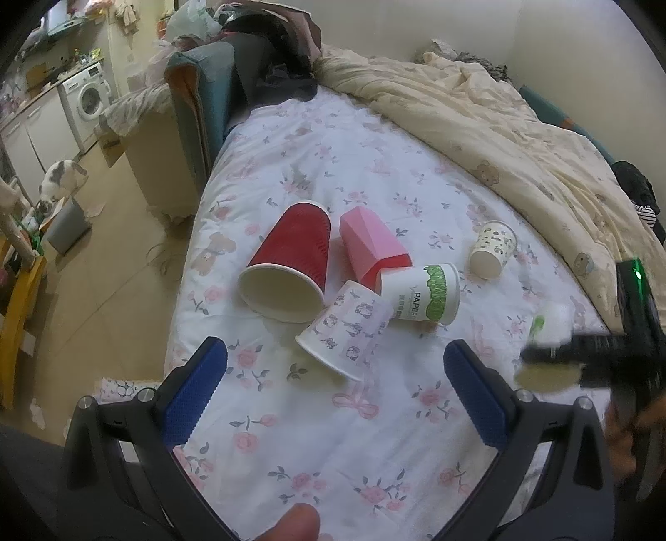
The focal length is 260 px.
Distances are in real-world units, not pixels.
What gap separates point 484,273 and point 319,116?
0.50m

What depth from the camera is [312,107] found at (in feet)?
1.91

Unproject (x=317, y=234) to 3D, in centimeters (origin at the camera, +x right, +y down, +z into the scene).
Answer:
(-1.8, -3.5, 27.2)

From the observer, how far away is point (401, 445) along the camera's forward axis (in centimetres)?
20.5

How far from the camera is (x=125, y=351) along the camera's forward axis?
650mm

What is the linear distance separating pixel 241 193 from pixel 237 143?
5.72 inches

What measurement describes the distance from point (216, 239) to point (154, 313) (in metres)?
0.69

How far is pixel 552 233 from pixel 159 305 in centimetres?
115.5

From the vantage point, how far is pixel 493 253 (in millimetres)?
309

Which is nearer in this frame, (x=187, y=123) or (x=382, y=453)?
(x=382, y=453)

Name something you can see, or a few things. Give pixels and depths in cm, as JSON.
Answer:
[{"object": "small yellowish cartoon cup", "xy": [493, 247], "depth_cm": 31.4}, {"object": "red cup", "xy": [291, 261], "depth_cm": 22.2}, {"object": "beige duvet", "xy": [499, 121], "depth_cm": 63.6}, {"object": "pink cup", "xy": [374, 246], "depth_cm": 27.1}, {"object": "patterned white cup", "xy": [345, 328], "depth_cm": 20.3}]

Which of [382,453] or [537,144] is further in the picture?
[537,144]

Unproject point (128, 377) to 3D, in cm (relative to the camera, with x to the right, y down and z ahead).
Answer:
(-70.7, 37.7, 60.4)

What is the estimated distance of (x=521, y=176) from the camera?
1.374 ft

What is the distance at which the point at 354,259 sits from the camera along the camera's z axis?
11.38 inches

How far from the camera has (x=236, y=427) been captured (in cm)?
18.6

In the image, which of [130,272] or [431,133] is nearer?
[431,133]

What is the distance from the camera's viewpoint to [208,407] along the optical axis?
0.19m
